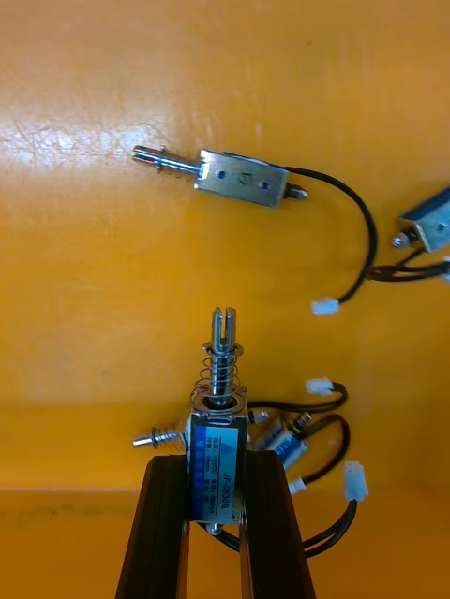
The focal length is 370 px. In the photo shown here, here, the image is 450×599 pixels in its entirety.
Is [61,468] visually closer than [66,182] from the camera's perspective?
No

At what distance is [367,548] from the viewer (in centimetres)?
16.2

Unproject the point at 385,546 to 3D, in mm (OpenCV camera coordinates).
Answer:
(76, 116, 164)

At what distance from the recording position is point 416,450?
0.598ft

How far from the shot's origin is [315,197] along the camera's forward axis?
0.466ft

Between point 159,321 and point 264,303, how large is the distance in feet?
0.148

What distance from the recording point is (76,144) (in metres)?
0.134

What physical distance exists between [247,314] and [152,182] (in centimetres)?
6.6

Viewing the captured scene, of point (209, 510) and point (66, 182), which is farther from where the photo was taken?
point (66, 182)

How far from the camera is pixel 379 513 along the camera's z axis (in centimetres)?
17.9

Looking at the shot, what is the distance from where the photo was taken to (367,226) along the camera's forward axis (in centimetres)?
14.6

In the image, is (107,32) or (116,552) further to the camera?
(116,552)

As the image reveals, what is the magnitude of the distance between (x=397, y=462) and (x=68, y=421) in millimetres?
163

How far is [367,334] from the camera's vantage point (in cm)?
16.1

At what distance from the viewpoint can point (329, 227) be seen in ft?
0.479

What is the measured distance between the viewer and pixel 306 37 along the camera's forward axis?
0.126 meters

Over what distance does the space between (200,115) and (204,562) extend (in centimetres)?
18.2

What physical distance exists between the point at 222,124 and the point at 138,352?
9.9 cm

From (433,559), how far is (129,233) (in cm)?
19.1

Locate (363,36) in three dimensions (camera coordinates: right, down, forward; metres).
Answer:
(0.051, -0.088, 0.126)

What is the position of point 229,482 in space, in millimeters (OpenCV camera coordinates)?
(3, 50, 95)

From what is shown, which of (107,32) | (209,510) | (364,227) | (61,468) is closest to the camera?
(209,510)

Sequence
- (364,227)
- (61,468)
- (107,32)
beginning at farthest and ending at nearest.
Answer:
(61,468), (364,227), (107,32)
